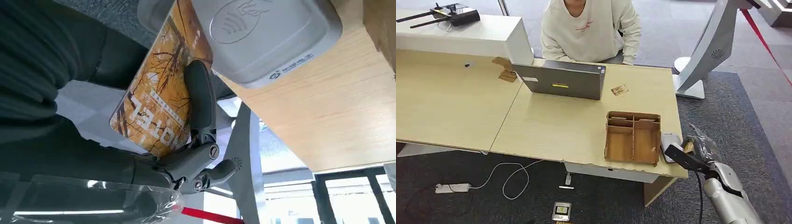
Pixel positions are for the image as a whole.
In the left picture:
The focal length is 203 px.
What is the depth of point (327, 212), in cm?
338.5
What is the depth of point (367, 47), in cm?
17.0
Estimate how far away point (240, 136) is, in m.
1.429
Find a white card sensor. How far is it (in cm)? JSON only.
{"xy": [261, 33], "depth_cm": 12.6}
